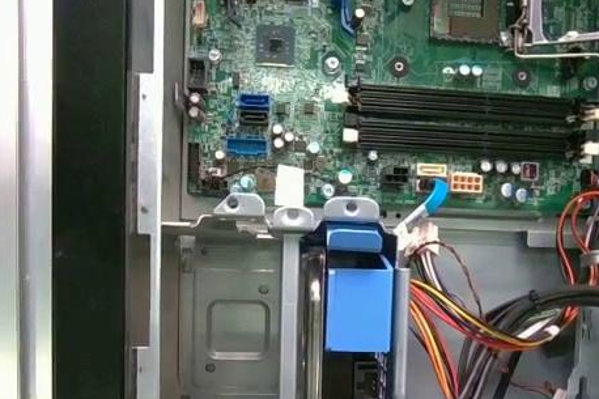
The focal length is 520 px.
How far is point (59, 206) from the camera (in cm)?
13.7
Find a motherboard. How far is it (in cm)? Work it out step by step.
Position in the image: (365, 72)
Edges: (186, 83), (598, 83)
Size in pixels = 598 - 186 = 412 px
True size ≈ 24.3 cm
Depth = focal length * true size / size in pixels = 520 * 24.3 / 412 = 30.7 cm
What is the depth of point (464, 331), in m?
0.25
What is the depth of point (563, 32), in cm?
31.0
